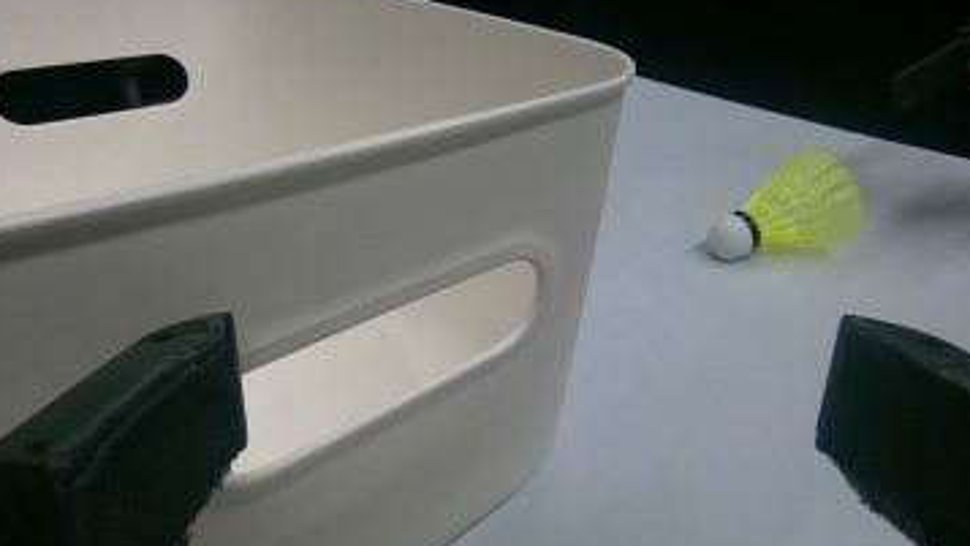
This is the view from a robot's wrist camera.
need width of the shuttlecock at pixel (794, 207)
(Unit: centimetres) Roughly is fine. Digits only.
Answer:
5
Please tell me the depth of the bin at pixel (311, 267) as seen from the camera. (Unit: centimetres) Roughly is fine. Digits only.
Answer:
11
